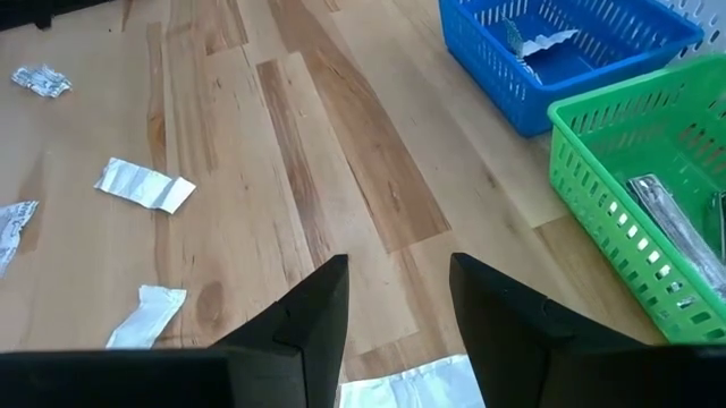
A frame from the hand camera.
<question>What move, in inches along the camera axes (x right, y up, z forward), would bring the gripper's fingertips exactly to the white printed bandage packet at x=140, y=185?</question>
<answer>[-7.2, 1.3, 6.5]</answer>
